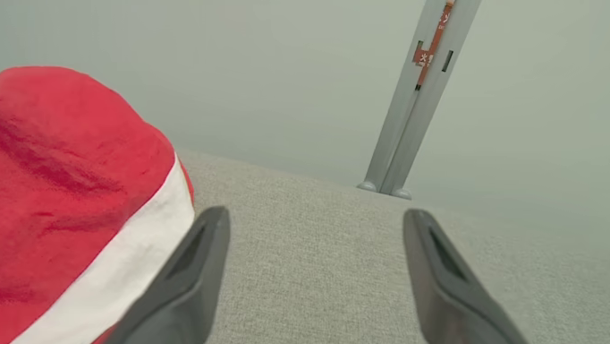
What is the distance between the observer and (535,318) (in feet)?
1.107

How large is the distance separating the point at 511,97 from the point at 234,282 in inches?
24.53

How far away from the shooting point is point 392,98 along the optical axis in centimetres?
73.8

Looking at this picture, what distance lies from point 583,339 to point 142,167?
35.3 cm

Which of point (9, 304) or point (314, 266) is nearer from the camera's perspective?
point (9, 304)

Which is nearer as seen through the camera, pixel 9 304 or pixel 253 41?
pixel 9 304

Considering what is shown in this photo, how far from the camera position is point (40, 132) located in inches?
9.15

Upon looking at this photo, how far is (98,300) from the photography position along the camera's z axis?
0.235m

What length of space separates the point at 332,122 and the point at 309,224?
1.310ft

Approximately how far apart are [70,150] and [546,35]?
0.708 metres

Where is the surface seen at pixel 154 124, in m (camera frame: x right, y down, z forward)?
(-0.261, -0.082, 0.756)

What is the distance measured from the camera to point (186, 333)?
0.255 feet

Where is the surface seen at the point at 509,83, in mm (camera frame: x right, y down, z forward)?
(335, -145, 725)

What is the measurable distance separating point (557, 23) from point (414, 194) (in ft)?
1.163

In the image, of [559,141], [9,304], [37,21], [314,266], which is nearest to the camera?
[9,304]

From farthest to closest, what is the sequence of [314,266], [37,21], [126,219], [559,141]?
1. [559,141]
2. [37,21]
3. [314,266]
4. [126,219]

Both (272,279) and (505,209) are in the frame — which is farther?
(505,209)

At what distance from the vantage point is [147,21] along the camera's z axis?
0.686 metres

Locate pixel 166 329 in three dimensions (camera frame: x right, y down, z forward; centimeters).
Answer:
(-2.3, 2.6, 7.1)

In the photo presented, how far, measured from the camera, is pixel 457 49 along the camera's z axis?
2.315ft

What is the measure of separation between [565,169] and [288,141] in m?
0.505

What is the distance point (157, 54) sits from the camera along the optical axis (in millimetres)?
708

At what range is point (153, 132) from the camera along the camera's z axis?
11.99 inches
